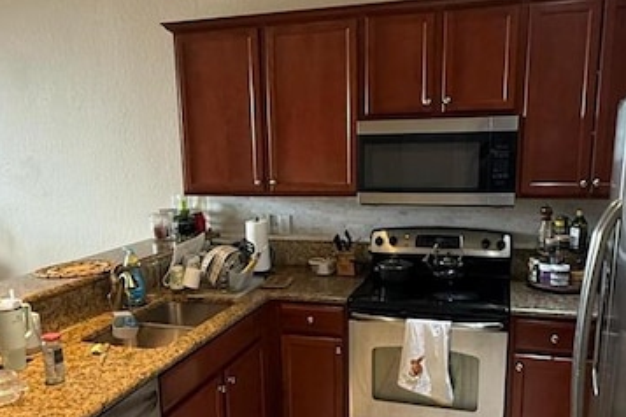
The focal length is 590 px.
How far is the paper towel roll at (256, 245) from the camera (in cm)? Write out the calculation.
Opposite edges: (256, 217), (259, 274)
Real span ≈ 31.5 cm
Apparent span = √((259 − 256)² + (274 − 217)²) = 57 px
Depth = focal length × real span / apparent span = 590 × 31.5 / 57 = 326.1 cm
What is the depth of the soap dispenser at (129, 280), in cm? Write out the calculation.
Opposite edges: (125, 252), (136, 307)
Real span ≈ 26.1 cm
Apparent span = √((136 − 125)² + (307 − 252)²) = 56 px
Depth = focal length × real span / apparent span = 590 × 26.1 / 56 = 275.0 cm
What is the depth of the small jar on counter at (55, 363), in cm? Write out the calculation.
Opposite edges: (50, 333), (56, 385)
Real span ≈ 16.9 cm
Apparent span = √((56 − 50)² + (385 − 333)²) = 52 px
Depth = focal length × real span / apparent span = 590 × 16.9 / 52 = 191.8 cm
